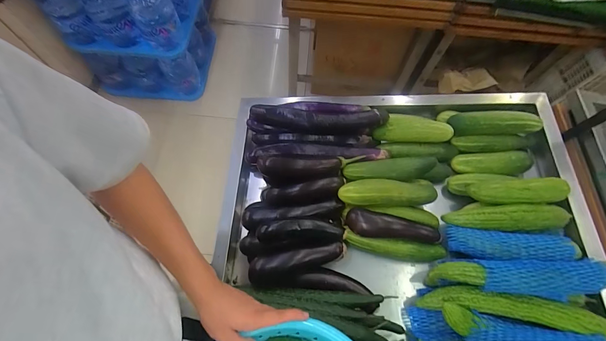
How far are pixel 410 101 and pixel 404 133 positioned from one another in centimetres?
12.1

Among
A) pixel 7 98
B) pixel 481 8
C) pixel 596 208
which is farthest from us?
pixel 481 8

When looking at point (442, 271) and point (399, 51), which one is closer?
point (442, 271)

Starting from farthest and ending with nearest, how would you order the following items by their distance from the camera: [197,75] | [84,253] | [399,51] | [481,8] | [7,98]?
1. [197,75]
2. [399,51]
3. [481,8]
4. [84,253]
5. [7,98]

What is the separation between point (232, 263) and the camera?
28.95 inches

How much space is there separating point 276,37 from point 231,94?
660 mm

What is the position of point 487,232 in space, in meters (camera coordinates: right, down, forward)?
(0.397, 0.134, 0.616)

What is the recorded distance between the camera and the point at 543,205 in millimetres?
632

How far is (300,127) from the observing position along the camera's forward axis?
2.495 feet

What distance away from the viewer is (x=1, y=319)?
0.184 m

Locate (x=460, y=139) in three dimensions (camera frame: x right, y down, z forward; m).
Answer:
(0.415, -0.081, 0.756)

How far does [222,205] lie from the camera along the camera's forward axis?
1.827m

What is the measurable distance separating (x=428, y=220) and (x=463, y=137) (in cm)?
25.1

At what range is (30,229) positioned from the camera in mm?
208

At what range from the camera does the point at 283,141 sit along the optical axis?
29.52 inches

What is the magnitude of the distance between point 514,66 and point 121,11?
6.236ft

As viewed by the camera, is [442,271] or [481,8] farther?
[481,8]

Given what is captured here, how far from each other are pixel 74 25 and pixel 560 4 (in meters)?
1.981

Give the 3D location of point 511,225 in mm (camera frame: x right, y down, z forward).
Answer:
(454, 120, 623)

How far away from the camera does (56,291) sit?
222mm

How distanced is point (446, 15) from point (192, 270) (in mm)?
1305

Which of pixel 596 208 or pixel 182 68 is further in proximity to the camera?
pixel 182 68

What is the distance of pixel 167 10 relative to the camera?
128.6cm
